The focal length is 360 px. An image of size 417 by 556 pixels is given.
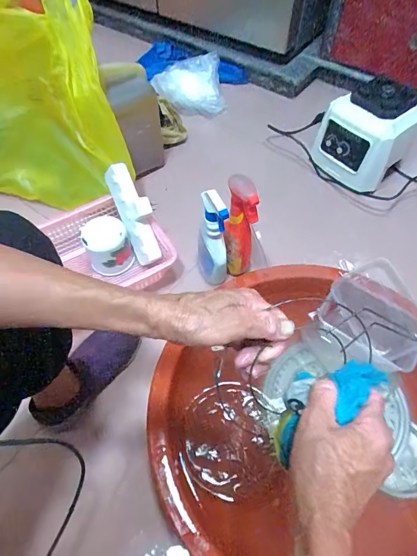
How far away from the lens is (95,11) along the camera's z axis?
3.614 feet

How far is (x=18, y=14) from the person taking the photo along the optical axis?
2.029 feet

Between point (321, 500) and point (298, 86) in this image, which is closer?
point (321, 500)

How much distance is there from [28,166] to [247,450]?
88.4 cm

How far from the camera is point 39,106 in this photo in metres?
0.826

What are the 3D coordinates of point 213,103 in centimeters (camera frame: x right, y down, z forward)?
(1.8, -59.8, 121.5)

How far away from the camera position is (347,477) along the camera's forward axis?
24.1 centimetres

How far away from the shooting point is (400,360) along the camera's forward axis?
614 millimetres

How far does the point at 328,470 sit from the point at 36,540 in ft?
1.914

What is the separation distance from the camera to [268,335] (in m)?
0.296

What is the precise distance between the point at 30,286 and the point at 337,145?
91.9cm

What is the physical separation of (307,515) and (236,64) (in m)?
1.377

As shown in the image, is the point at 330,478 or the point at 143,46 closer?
the point at 330,478

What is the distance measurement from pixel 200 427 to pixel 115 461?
17.7 cm

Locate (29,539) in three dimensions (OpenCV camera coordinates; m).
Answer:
(-0.293, 0.429, 0.582)

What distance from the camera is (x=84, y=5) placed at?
78.8cm

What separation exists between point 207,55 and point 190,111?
0.211 meters

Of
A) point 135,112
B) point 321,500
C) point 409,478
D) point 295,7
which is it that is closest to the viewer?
point 321,500

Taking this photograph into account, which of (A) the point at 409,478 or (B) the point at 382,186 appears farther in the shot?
(B) the point at 382,186

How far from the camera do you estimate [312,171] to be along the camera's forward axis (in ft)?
3.443

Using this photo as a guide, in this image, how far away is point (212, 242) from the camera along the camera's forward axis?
72.1 cm

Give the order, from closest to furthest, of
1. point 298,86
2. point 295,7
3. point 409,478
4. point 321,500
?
point 321,500 → point 409,478 → point 295,7 → point 298,86

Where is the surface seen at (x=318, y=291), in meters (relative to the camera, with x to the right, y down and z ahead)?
(0.211, 0.026, 0.682)
